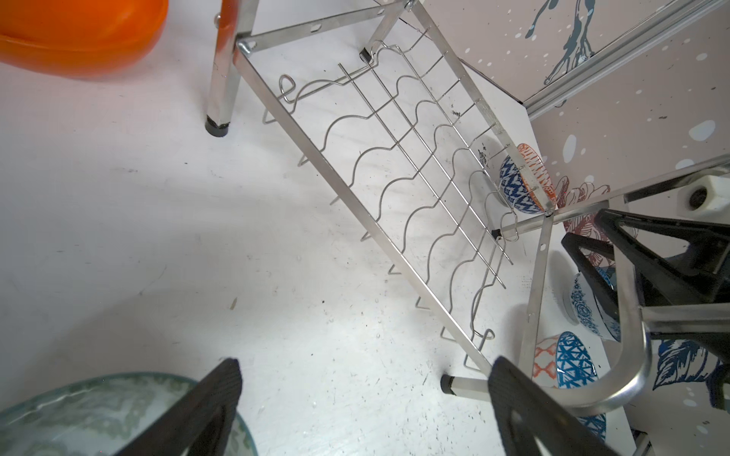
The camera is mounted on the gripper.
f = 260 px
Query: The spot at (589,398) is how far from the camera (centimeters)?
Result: ~15.6 cm
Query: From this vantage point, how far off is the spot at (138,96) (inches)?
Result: ~7.1 in
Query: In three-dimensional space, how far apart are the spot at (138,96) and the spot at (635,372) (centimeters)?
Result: ~36.4 cm
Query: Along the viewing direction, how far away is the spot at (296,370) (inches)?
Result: ~7.4 in
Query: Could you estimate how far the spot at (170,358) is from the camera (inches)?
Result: ~6.0 in
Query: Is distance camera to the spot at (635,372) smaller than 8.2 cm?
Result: nope
